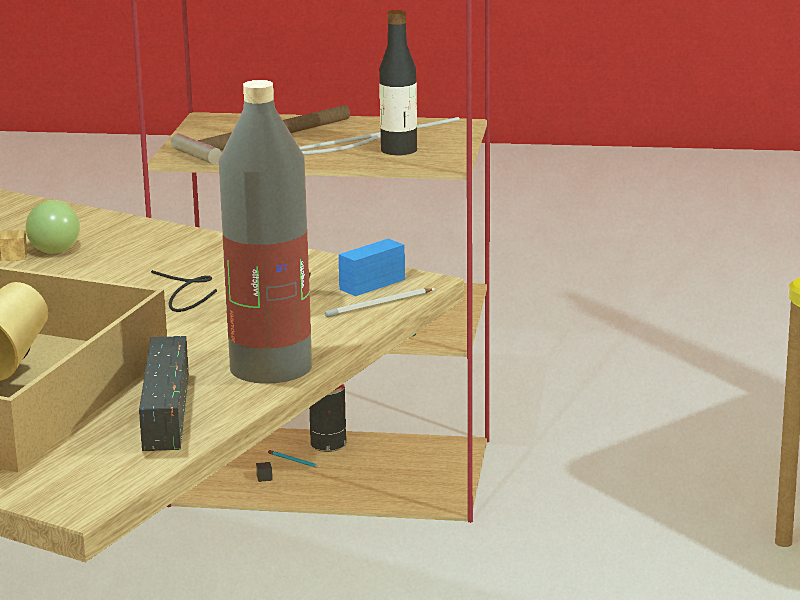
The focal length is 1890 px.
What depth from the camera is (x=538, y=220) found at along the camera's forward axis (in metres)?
4.628

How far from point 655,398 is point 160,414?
1.984 meters

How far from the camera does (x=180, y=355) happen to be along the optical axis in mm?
1935

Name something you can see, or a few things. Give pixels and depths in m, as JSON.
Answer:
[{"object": "box", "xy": [164, 394], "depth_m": 1.847}]

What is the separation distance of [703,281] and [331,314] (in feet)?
7.307

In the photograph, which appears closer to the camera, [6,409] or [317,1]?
[6,409]

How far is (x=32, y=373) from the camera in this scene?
6.572ft

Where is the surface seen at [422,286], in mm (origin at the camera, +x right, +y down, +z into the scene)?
(27, -16, 2226)

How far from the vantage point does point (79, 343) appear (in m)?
2.076

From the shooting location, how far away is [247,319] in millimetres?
1954

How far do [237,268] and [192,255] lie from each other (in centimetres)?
40.8

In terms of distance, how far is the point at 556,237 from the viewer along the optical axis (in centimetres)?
451.4

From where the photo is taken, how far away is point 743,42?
5.026 meters

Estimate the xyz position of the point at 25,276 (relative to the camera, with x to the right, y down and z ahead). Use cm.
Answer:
(-41.3, -2.6, 208.2)

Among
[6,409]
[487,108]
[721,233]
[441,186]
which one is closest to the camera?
[6,409]

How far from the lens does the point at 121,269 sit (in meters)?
2.294

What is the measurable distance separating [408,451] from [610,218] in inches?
53.99

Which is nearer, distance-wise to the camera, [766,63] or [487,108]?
[487,108]
